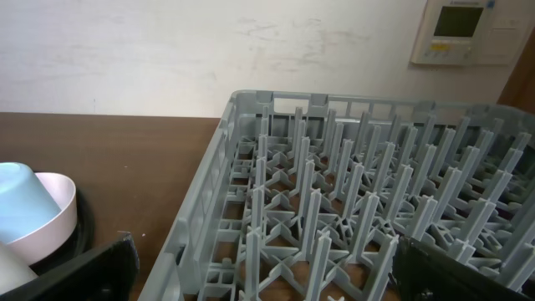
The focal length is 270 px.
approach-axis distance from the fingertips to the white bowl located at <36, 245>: 126 millimeters
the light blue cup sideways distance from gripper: 230 millimeters left
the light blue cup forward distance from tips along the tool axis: 140 millimeters
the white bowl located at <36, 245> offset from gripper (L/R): 223 millimeters left
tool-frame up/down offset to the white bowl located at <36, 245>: 122 millimeters down
